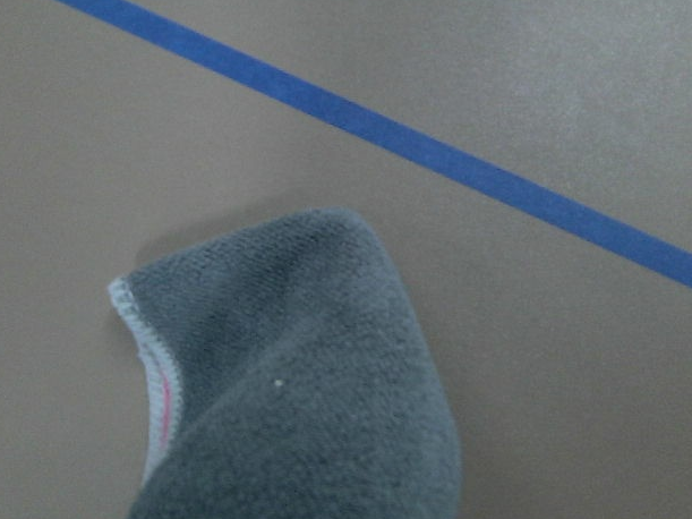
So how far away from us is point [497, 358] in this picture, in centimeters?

16.9 centimeters

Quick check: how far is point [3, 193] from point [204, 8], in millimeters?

95 millimeters

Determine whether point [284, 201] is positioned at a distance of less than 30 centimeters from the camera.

yes

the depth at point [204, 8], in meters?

0.183 meters

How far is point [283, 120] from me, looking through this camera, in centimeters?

17.8 centimeters

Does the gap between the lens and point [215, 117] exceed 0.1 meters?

yes

